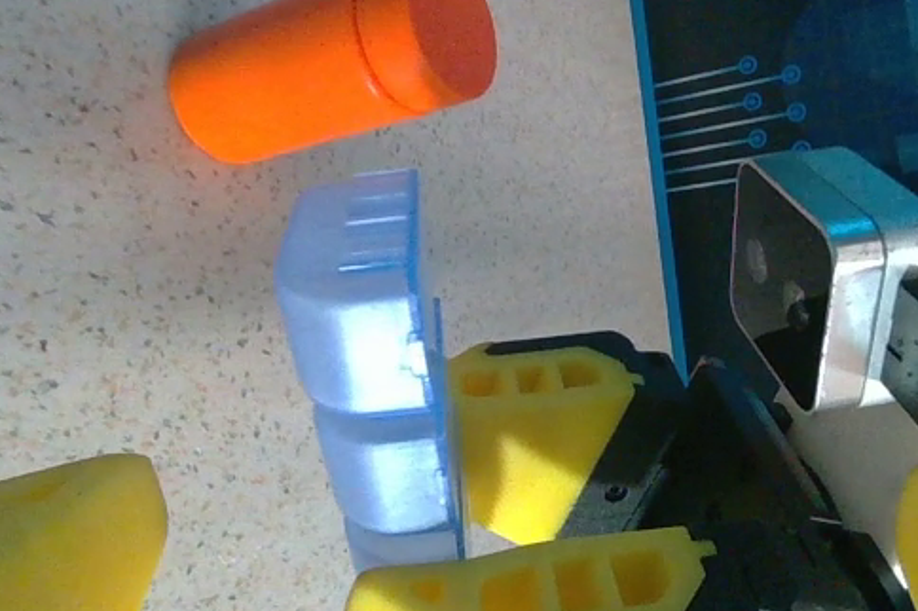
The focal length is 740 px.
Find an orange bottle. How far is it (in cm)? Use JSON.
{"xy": [384, 44], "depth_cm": 21.7}
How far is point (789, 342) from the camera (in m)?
0.145
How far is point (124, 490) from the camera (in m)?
0.087
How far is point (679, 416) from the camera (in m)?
0.179
